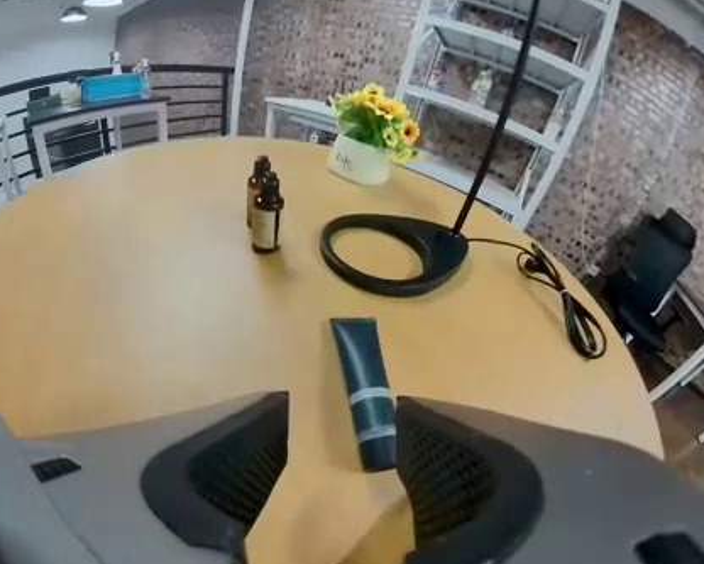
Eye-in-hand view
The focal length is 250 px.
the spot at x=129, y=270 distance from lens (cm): 19.4
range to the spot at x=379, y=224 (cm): 34.9
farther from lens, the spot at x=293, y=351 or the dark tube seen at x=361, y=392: spot at x=293, y=351
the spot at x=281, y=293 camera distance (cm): 22.5
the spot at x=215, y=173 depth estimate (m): 0.391
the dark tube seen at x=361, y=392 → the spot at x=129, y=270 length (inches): 9.2
